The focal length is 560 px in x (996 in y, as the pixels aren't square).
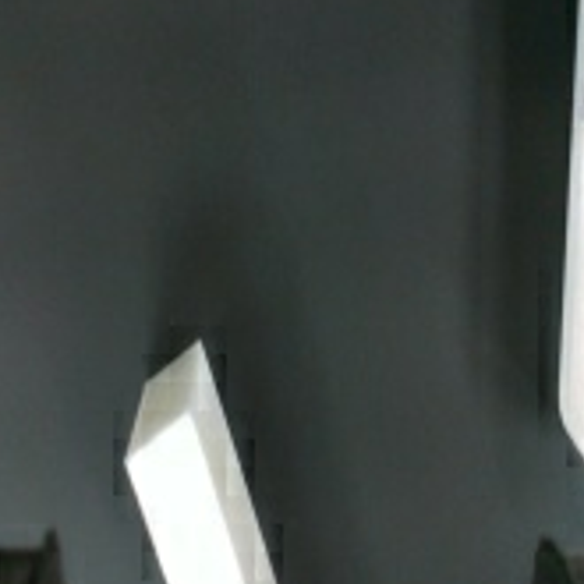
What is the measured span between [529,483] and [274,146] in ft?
0.36

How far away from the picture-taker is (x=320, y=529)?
195 mm

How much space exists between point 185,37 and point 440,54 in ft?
0.25

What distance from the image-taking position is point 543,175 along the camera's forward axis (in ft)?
0.58

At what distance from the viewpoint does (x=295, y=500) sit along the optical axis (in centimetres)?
19.2

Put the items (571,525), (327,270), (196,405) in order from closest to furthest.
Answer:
(196,405) < (327,270) < (571,525)

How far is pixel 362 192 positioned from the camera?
0.17m

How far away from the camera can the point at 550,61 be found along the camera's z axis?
0.559ft

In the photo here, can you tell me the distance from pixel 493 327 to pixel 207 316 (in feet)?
0.30

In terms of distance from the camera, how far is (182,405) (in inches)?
5.99

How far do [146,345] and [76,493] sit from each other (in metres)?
0.04

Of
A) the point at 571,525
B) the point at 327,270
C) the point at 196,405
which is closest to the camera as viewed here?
the point at 196,405

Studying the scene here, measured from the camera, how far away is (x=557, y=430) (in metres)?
0.19

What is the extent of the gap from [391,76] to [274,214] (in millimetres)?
42

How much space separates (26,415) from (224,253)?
7.3 centimetres

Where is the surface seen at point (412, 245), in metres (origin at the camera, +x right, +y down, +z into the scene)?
(0.038, -0.008, 0.178)

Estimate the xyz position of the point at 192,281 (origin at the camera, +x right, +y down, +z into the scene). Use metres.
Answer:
(-0.032, -0.002, 0.177)

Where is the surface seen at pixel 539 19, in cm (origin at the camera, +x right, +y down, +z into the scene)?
(7.2, -4.5, 16.8)

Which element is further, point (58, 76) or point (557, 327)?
point (557, 327)

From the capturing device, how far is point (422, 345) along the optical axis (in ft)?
0.61

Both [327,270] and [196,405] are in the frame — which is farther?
[327,270]

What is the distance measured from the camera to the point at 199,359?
17.5 cm
